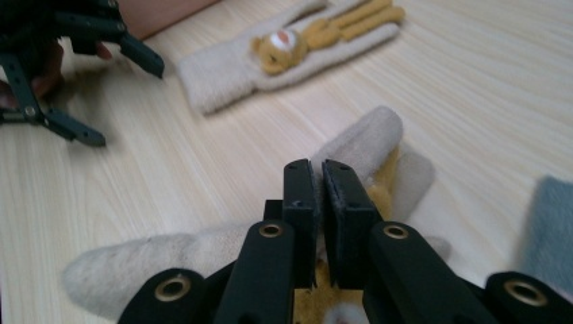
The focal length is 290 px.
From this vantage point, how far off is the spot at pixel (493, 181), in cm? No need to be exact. 17 cm.
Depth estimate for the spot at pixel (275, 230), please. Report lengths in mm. 71 mm.
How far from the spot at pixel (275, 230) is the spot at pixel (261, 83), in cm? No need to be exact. 18 cm.
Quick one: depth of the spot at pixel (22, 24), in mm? 215 mm.
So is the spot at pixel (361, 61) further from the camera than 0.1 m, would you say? Yes.
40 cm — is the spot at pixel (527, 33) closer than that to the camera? Yes.
